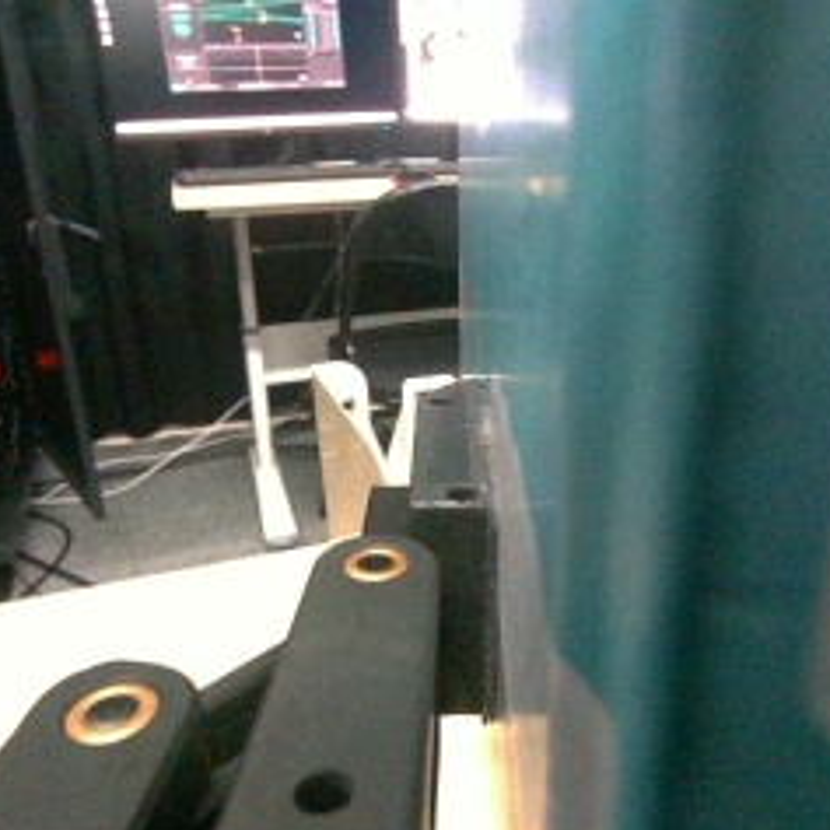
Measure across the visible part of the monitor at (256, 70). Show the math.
Physical size ≈ 60.2 cm
Endpoints: (103, 70), (400, 70)
Size in pixels = 400 - 103 = 297 px
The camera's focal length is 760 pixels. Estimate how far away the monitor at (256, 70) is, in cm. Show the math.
Distance = focal length · physical size / size in pixels = 760 · 60.2 / 297 = 154.0 cm
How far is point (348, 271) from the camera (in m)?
1.23
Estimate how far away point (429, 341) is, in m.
1.54
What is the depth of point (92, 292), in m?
1.84
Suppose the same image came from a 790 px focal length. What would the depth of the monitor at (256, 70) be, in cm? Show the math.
Distance = focal length · physical size / size in pixels = 790 · 60.2 / 297 = 160.1 cm
